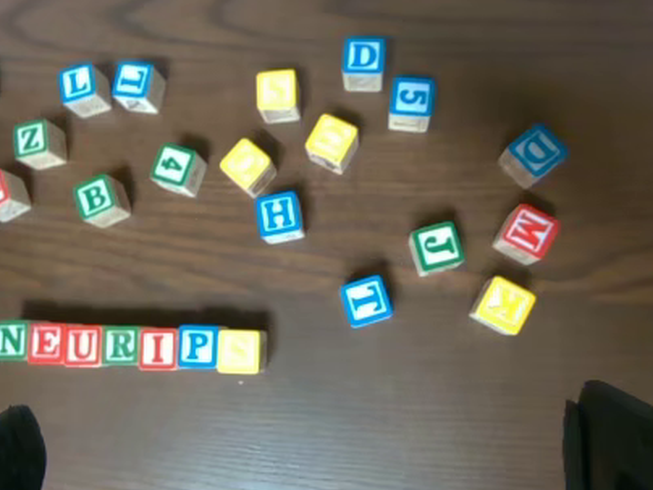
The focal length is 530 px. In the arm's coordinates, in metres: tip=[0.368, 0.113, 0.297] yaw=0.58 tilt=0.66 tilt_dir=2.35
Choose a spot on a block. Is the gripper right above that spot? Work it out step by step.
Block: pixel (505, 301)
Going straight down, the gripper lands at: (358, 386)
Error right in the image ≈ 0.101 m
Error up in the image ≈ 0.058 m
Image right, in the arm's axes = (cos(yaw), sin(yaw)) = (cos(0.58), sin(0.58)) = (0.836, 0.548)
Image up, in the arm's axes = (-sin(yaw), cos(yaw)) = (-0.548, 0.836)
Move = error right · image right + error up · image up = 0.101 · (0.836, 0.548) + 0.058 · (-0.548, 0.836) = (0.053, 0.104) m
Goal = tip + move = (0.368, 0.113) + (0.053, 0.104) = (0.421, 0.217) m
Length of the move = √(0.053² + 0.104²) = 0.117 m
Lined up (within 0.02 m)? 0.117 ≥ 0.02, so no
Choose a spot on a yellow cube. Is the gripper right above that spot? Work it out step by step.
Yellow cube: pixel (246, 164)
Going straight down, the gripper lands at: (358, 386)
Error right in the image ≈ -0.080 m
Error up in the image ≈ 0.163 m
Image right, in the arm's axes = (cos(yaw), sin(yaw)) = (cos(0.58), sin(0.58)) = (0.836, 0.548)
Image up, in the arm's axes = (-sin(yaw), cos(yaw)) = (-0.548, 0.836)
Move = error right · image right + error up · image up = -0.080 · (0.836, 0.548) + 0.163 · (-0.548, 0.836) = (-0.156, 0.092) m
Goal = tip + move = (0.368, 0.113) + (-0.156, 0.092) = (0.212, 0.205) m
Length of the move = √((-0.156)² + 0.092²) = 0.181 m
Lined up (within 0.02 m)? 0.181 ≥ 0.02, so no
